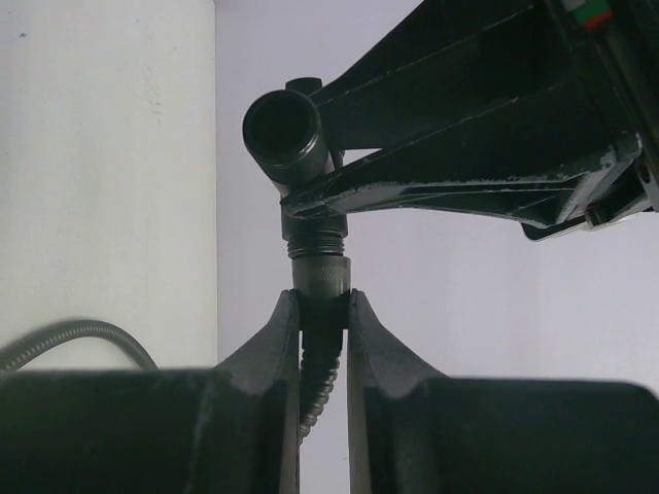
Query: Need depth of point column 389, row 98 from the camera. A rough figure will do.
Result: 0.11 meters
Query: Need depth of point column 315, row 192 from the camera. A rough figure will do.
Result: 0.11 meters
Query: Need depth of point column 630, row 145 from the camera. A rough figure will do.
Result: 0.09 meters
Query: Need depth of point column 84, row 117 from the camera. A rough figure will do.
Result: 0.34 meters
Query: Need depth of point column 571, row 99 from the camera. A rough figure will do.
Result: 0.09 meters
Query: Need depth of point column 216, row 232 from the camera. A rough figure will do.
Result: 0.70 meters
